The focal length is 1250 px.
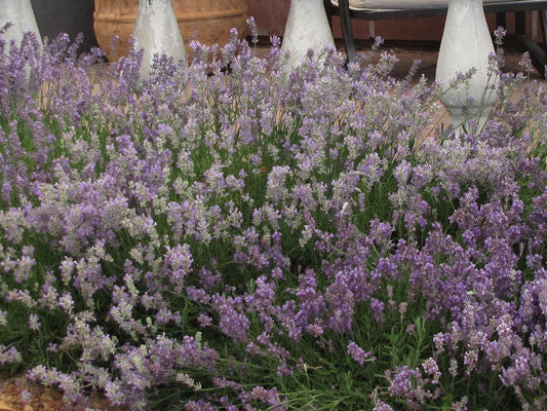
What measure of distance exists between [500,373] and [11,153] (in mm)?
1524

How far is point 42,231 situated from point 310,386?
24.6 inches

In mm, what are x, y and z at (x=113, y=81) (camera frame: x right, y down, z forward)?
(-470, -364, 3719)

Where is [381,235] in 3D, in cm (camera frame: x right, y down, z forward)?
(21, 6, 244)

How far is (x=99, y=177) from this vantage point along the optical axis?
286cm

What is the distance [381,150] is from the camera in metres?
3.20

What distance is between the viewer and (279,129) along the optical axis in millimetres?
3303

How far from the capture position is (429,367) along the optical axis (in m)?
2.01

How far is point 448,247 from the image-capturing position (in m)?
2.33

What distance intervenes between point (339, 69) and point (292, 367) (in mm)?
1378

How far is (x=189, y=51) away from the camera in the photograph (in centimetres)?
640

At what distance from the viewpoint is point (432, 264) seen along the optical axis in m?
2.24

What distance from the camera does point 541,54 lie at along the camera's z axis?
7066mm

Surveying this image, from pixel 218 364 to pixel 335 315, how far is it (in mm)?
266

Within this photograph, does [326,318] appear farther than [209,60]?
No

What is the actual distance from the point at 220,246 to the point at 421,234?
1.73 ft

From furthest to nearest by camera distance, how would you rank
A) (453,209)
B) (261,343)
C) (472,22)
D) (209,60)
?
1. (209,60)
2. (472,22)
3. (453,209)
4. (261,343)

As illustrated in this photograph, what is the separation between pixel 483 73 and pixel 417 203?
1381mm

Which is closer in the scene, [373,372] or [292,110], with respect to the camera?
[373,372]

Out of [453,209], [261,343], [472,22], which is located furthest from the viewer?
[472,22]

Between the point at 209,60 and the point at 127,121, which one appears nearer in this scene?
the point at 127,121

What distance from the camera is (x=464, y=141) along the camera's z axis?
3.12m

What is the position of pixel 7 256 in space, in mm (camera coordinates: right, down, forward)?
(-479, 92, 2297)
